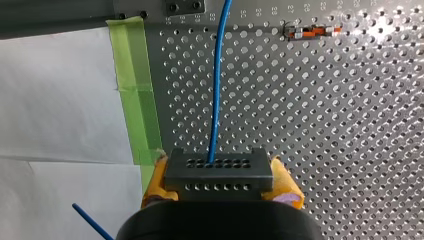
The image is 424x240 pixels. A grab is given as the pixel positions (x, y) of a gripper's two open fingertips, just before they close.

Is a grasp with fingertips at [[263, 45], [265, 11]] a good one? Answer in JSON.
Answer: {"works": false, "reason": "misses"}

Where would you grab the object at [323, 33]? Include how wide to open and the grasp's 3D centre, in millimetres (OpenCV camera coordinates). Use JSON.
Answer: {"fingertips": [[312, 48], [313, 13]], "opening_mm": 29, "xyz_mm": [87, -85, 263]}

